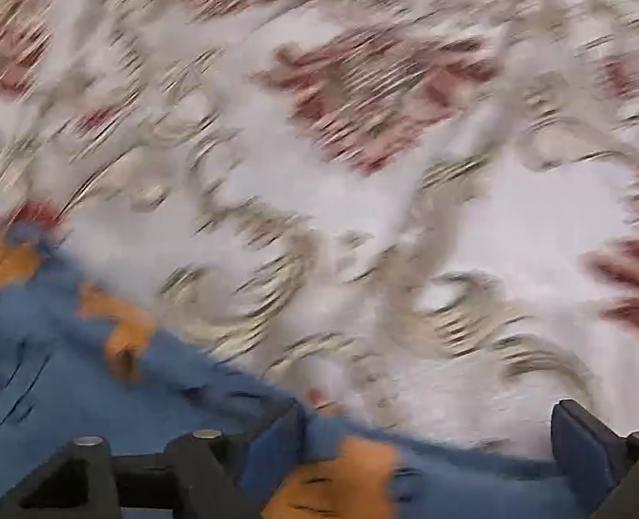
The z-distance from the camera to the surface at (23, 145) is 34.9 centimeters.
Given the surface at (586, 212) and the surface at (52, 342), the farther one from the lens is the surface at (586, 212).
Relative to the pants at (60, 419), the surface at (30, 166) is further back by 15.8 centimeters.
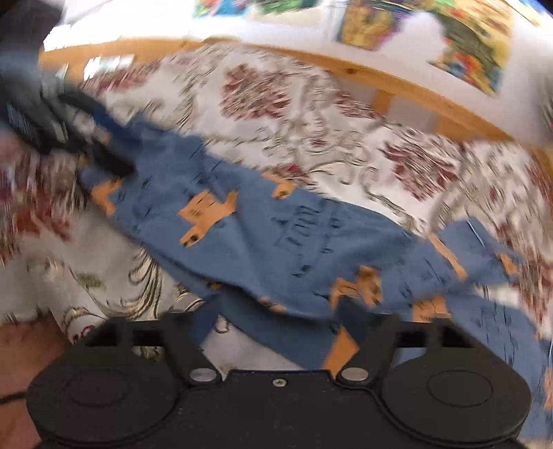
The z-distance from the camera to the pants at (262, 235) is 23.0 centimeters.
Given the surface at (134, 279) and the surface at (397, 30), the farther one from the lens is the surface at (397, 30).
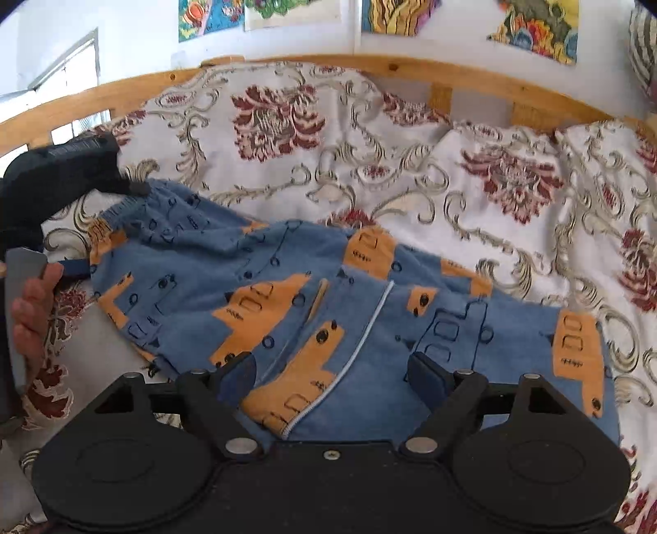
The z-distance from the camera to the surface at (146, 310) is 19.4 centimeters.
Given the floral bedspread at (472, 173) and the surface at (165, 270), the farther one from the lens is the floral bedspread at (472, 173).
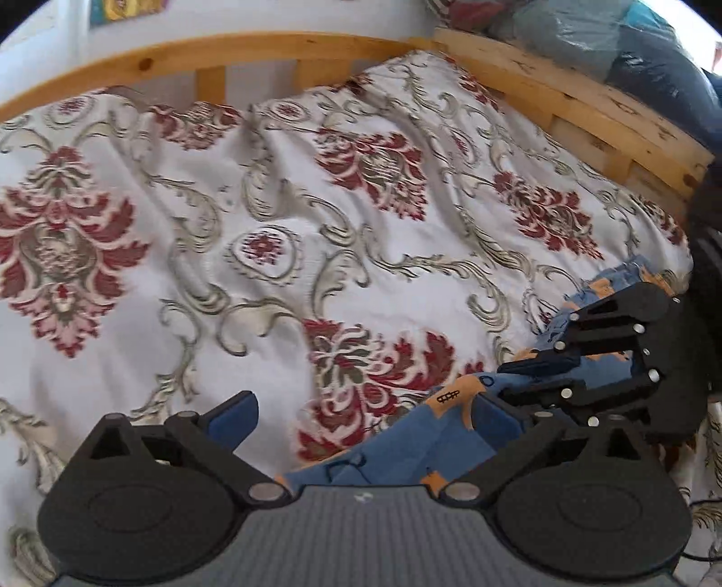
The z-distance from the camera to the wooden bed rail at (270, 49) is 41.1 centimeters.
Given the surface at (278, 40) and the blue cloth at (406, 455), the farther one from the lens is the surface at (278, 40).
